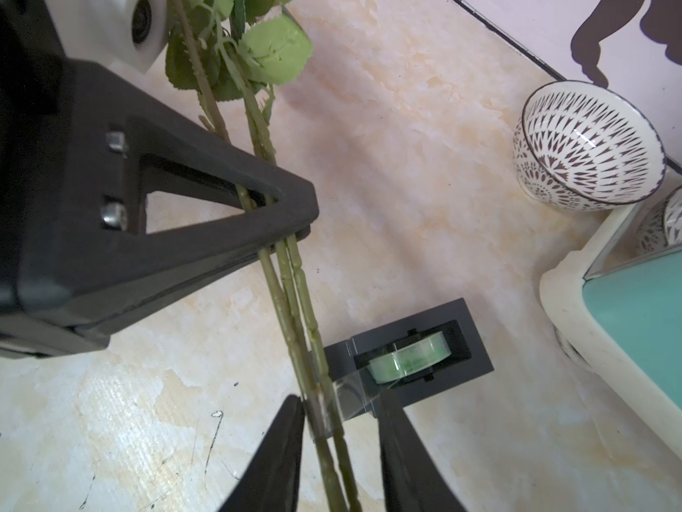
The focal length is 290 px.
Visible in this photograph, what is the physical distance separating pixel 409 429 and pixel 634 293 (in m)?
0.192

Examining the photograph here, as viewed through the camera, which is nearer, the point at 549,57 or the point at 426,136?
the point at 426,136

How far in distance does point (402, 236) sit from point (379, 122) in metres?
0.120

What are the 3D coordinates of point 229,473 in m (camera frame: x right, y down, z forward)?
(-0.075, 0.137, 0.197)

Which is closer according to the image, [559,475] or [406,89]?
[559,475]

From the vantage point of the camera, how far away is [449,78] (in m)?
0.321

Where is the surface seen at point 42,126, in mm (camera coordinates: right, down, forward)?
(-72, -29, 68)

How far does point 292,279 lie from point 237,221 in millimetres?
28

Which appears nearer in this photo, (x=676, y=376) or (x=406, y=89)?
(x=676, y=376)

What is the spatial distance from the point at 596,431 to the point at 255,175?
0.294 m

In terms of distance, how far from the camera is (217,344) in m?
0.221

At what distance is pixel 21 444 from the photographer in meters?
0.195

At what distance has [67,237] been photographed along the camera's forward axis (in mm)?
61

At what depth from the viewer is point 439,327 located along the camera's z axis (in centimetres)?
18.5

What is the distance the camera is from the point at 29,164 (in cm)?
6.4

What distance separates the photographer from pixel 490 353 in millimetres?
233

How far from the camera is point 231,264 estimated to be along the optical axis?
99mm

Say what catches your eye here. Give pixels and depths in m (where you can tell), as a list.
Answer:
- bench (406, 155): 0.285 m
- bouquet (295, 320): 0.101 m
- tape (409, 357): 0.162 m
- clear strip (350, 392)
